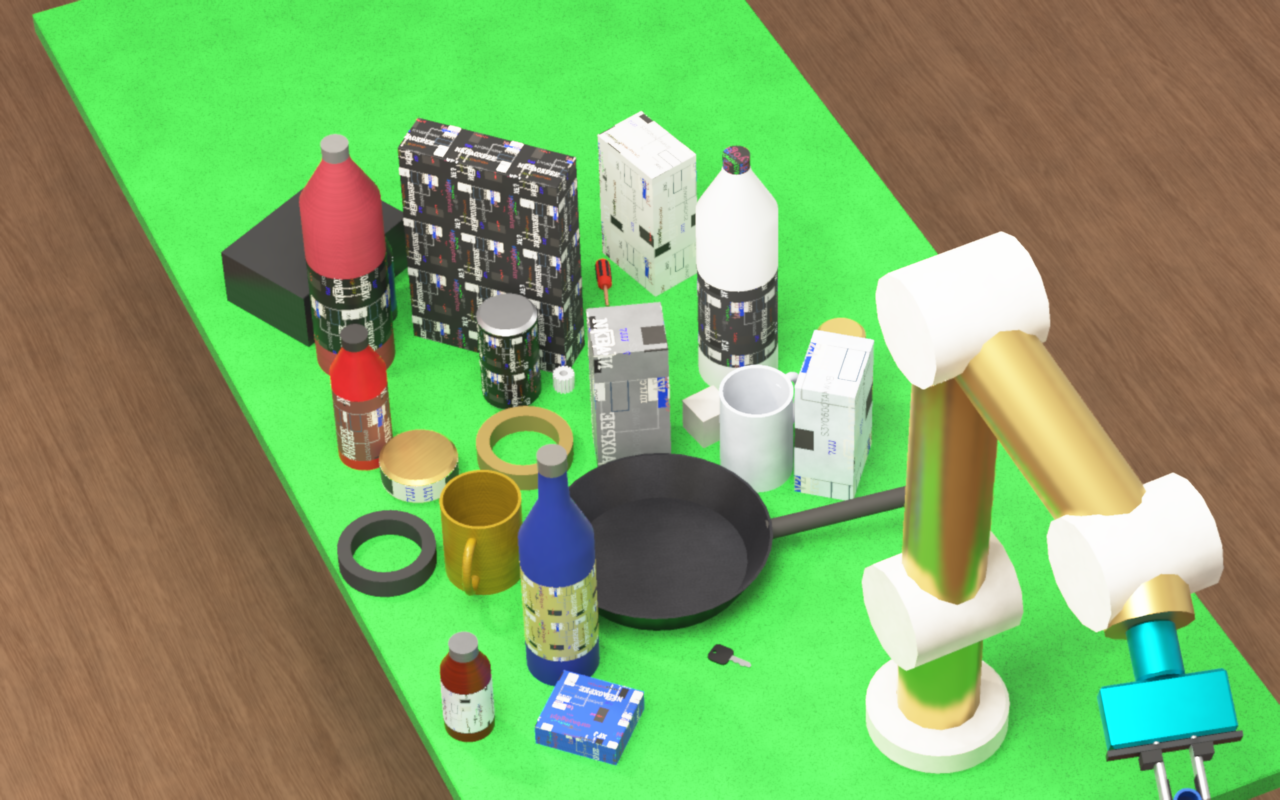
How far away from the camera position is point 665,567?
4.18 meters

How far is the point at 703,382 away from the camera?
438.0 cm

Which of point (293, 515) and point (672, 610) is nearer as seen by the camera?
point (672, 610)

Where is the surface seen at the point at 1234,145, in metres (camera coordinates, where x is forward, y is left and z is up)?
(5.894, -0.885, 0.379)

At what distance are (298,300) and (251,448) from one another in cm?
112.5

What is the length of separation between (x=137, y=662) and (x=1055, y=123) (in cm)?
166.0

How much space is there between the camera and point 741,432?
419.9cm

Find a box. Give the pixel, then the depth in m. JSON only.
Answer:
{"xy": [833, 415], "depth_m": 4.160}

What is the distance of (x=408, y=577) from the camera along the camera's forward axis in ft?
13.61

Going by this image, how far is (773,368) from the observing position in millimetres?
4229

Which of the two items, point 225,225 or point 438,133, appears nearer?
point 438,133

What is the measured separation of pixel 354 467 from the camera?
4294mm

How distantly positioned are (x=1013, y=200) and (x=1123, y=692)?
2346 millimetres

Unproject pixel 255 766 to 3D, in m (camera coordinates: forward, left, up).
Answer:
(5.079, 0.493, -0.470)

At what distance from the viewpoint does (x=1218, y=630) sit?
161.42 inches

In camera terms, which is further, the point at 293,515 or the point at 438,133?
the point at 293,515

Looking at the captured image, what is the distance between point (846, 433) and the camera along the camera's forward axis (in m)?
4.17

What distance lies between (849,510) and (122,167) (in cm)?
104.6
